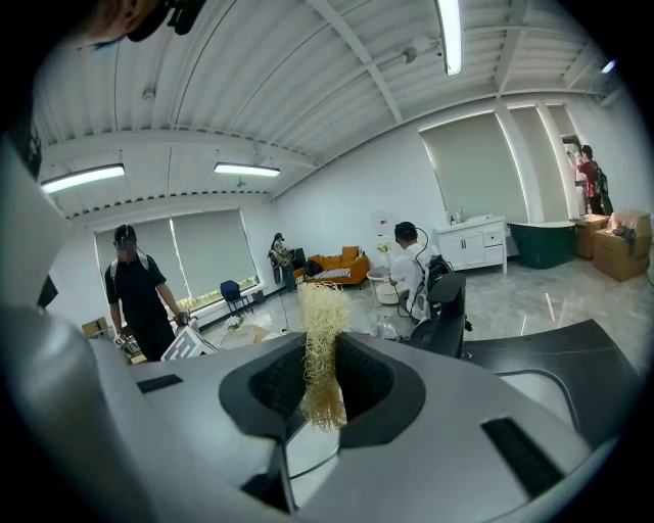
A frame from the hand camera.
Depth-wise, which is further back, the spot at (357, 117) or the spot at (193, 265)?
The spot at (193, 265).
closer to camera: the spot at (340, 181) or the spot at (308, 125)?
The spot at (308, 125).
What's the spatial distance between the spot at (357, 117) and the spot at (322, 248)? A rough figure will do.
~9 feet.
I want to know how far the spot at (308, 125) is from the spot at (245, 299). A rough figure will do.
~12 feet.
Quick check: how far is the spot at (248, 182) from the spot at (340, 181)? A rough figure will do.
~7 feet.
